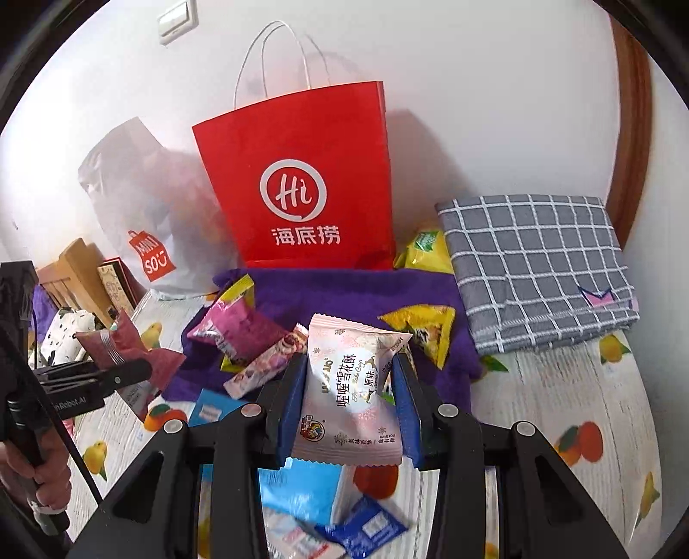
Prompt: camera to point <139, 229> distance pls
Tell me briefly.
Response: It's roughly 30.0 cm from the lens.

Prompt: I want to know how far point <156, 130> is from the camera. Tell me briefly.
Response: Looks like 34.0 cm.

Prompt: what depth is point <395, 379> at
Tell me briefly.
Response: It's about 10.5 cm away.

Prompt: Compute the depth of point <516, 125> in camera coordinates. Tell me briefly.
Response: 29.2 cm.

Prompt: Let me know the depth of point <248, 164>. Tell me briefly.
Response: It's about 27.1 cm away.

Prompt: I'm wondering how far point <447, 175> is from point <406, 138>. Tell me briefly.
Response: I'd say 8.8 cm.

